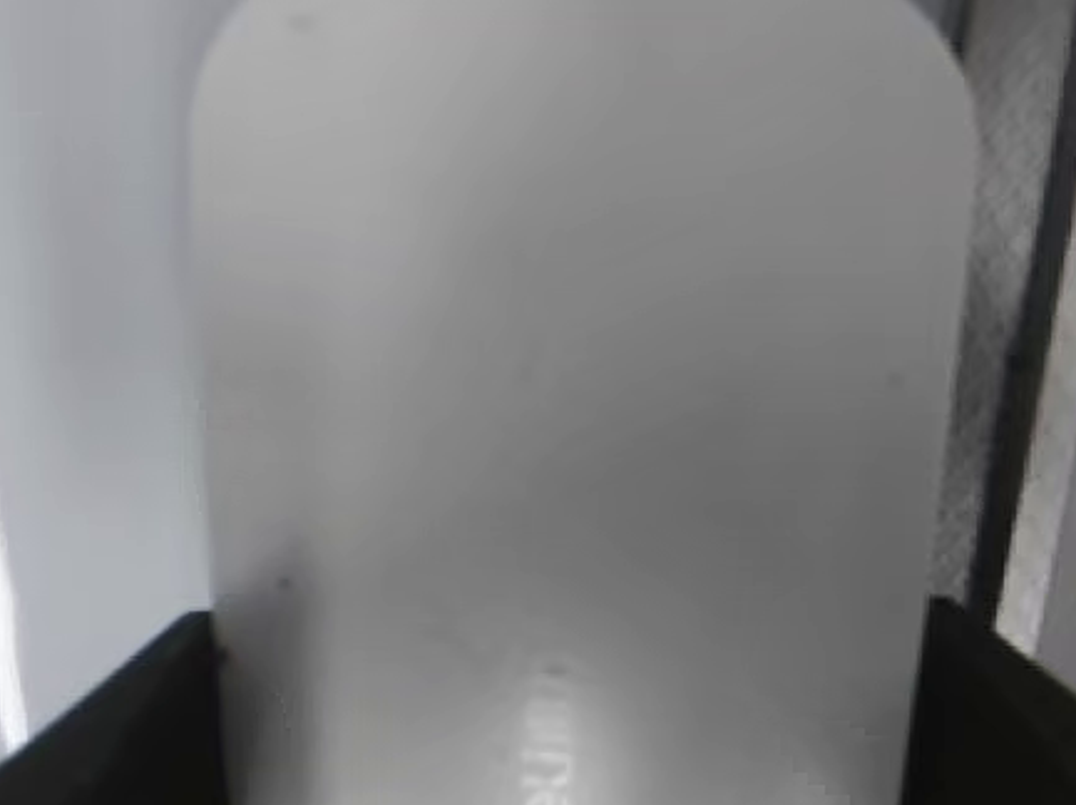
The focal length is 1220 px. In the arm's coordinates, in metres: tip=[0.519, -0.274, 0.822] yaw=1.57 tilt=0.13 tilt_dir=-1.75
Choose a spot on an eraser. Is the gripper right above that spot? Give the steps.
Eraser: pixel (570, 500)
Spot straight below the gripper: (560, 685)
Error right in the picture ≈ 0.002 m
Error up in the picture ≈ 0.027 m
Picture right, in the arm's axes = (cos(yaw), sin(yaw)) = (cos(1.57), sin(1.57)) = (0.001, 1.000)
Picture up, in the arm's axes = (-sin(yaw), cos(yaw)) = (-1.000, 0.001)
Move = error right × picture right + error up × picture up = 0.002 × (0.001, 1.000) + 0.027 × (-1.000, 0.001) = (-0.027, 0.002) m
Goal = tip + move = (0.519, -0.274) + (-0.027, 0.002) = (0.492, -0.272) m
Distance to move = √((-0.027)² + 0.002²) = 0.027 m
Lined up (within 0.02 m)? 0.027 ≥ 0.02, so no
